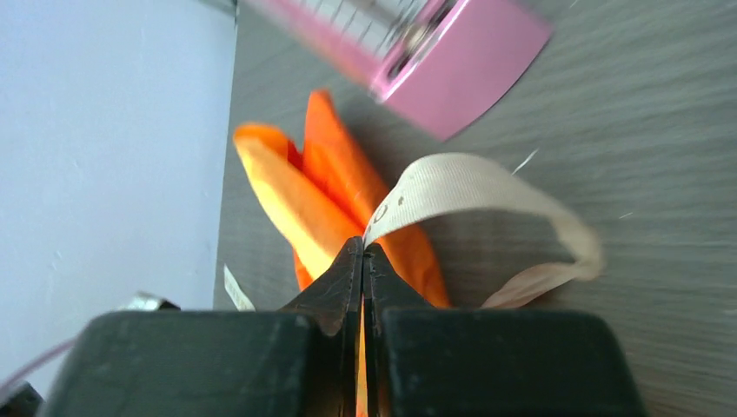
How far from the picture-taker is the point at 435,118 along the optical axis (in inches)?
9.43

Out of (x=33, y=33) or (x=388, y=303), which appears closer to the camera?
(x=388, y=303)

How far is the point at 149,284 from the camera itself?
0.527 m

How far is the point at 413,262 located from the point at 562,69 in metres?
0.138

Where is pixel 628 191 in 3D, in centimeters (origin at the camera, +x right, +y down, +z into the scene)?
(12.6, -0.9, 18.2)

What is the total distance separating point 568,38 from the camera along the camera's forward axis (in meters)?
0.209

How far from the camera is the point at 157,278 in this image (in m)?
0.535

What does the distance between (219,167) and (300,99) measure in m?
0.244

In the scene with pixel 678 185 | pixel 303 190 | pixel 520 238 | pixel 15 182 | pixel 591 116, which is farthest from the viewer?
pixel 15 182

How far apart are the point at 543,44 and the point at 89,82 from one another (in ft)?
1.775

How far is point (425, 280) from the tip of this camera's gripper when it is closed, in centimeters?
8.2

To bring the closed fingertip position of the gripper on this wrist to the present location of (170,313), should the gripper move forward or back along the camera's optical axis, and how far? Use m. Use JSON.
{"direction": "back", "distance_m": 0.115}

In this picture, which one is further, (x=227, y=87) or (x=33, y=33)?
(x=227, y=87)

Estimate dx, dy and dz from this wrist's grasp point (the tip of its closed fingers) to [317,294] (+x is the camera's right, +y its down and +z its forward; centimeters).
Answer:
(-1.0, 0.4, -5.8)

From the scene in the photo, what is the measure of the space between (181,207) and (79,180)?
0.127 meters

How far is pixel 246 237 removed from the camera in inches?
18.16

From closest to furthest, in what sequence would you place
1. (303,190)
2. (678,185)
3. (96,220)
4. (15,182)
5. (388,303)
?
(388,303) < (678,185) < (303,190) < (15,182) < (96,220)

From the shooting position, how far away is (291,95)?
418 millimetres

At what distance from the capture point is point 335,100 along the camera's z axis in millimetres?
358

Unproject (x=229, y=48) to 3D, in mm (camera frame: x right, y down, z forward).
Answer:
(-229, -261, 603)

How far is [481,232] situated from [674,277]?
97 mm

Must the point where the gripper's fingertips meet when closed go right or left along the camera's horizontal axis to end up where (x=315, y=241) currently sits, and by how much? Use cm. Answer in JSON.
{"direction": "left", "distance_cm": 2.8}

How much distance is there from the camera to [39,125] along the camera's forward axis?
448 mm

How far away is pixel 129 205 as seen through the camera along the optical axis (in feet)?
1.679

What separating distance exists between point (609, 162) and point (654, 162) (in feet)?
0.062

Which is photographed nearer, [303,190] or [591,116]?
[591,116]

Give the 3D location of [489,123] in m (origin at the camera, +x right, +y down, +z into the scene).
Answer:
(0.076, -0.055, 0.239)
